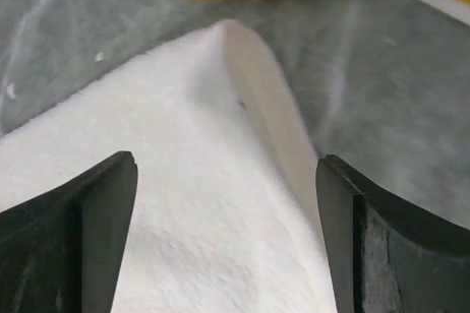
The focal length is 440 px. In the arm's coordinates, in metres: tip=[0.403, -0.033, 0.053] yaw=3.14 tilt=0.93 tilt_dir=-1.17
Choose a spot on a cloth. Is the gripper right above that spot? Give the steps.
Cloth: at (224, 291)
Spot straight below the gripper: (260, 153)
Error right in the picture ≈ -0.031 m
Error up in the picture ≈ -0.071 m
Picture right, in the arm's axes = (cos(yaw), sin(yaw)) = (cos(3.14), sin(3.14)) = (-1.000, 0.002)
Picture up, in the arm's axes = (-sin(yaw), cos(yaw)) = (-0.002, -1.000)
Move = error right · picture right + error up · picture up = -0.031 · (-1.000, 0.002) + (-0.071) · (-0.002, -1.000) = (0.031, 0.071) m
New position = tip + move = (0.403, -0.033) + (0.031, 0.071) = (0.434, 0.038) m
Length of the move = √(0.031² + 0.071²) = 0.077 m
Lined up (within 0.02 m)? 0.077 ≥ 0.02, so no
